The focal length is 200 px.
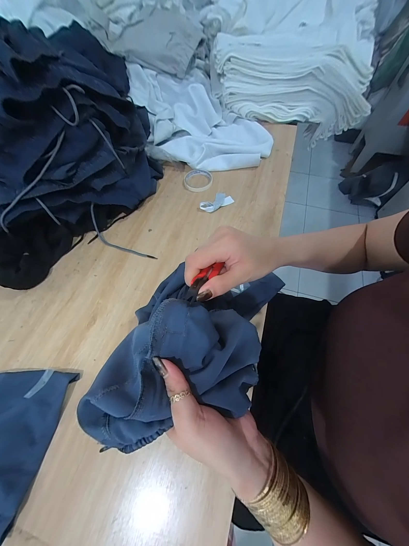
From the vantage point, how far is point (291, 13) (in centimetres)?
76.1

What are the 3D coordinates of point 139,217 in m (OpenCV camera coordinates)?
(-0.185, -0.157, 0.562)

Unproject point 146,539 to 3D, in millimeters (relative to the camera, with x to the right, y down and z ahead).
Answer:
(-84, 382, 284)

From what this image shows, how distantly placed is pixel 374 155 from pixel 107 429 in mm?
2239

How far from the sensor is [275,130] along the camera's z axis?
0.750m

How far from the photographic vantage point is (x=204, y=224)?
0.541 meters

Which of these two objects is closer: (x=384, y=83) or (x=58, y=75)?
(x=58, y=75)

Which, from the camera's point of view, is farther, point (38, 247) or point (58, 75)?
point (38, 247)

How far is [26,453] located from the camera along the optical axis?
323 mm

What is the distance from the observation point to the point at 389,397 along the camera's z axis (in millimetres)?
167

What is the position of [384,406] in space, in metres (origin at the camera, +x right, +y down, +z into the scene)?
(0.153, 0.114, 0.169)

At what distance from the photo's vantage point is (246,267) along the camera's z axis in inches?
8.16

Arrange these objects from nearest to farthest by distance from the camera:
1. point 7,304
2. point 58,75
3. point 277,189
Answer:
1. point 58,75
2. point 7,304
3. point 277,189

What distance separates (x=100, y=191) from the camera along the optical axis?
48.3 cm

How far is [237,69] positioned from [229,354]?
90.6cm

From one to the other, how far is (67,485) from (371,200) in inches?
81.74

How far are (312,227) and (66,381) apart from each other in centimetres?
174.9

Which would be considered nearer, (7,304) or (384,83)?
(7,304)

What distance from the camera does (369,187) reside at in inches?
57.56

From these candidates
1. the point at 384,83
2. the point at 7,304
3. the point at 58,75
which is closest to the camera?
the point at 58,75

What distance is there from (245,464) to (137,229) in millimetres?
516

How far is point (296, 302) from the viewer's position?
0.449m

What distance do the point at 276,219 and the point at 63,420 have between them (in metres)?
0.634
